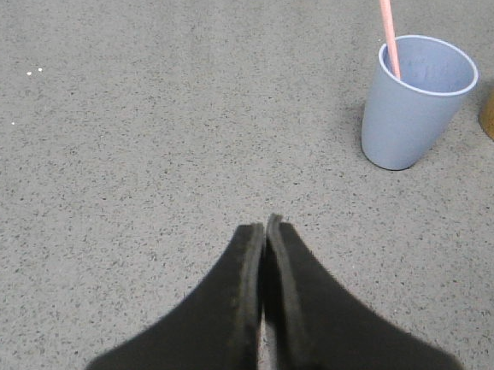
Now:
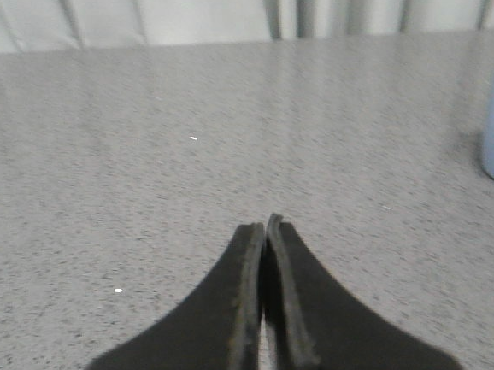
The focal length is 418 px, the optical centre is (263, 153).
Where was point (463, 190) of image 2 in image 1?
[342, 175]
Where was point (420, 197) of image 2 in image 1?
[303, 188]
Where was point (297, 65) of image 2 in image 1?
[190, 18]
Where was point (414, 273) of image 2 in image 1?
hidden
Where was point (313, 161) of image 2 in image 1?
[205, 151]
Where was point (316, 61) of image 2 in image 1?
[211, 12]
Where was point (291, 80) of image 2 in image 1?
[184, 41]
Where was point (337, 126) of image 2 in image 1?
[230, 103]
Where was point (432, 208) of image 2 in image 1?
[313, 200]
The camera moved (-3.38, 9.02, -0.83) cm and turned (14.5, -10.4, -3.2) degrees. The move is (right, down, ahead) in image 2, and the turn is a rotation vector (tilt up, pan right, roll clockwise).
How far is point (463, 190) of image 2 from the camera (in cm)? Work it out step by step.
Match in image 1: (342, 175)
Lens distortion: small
Without the rotation = (342, 175) rotated by (-14.5, 10.4, 3.2) degrees = (426, 297)
Disparity in y = 297 − 190 = 107 px
Pixels from centre = 297 − 153 = 144 px
Depth = (focal length × move down − pixels from centre × move ahead) / disparity = (418 × 9.02 − 144 × (-0.83)) / 107 = (3770.36 − (-119.52)) / 107 = 3889.88 / 107 = 36.4 cm
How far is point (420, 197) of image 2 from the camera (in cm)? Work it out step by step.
Match in image 1: (303, 188)
Lens distortion: small
Without the rotation = (303, 188) rotated by (-14.5, 10.4, 3.2) degrees = (381, 308)
Disparity in y = 308 − 197 = 111 px
Pixels from centre = 308 − 153 = 155 px
Depth = (focal length × move down − pixels from centre × move ahead) / disparity = (418 × 9.02 − 155 × (-0.83)) / 111 = (3770.36 − (-128.65)) / 111 = 3899.01 / 111 = 35.1 cm
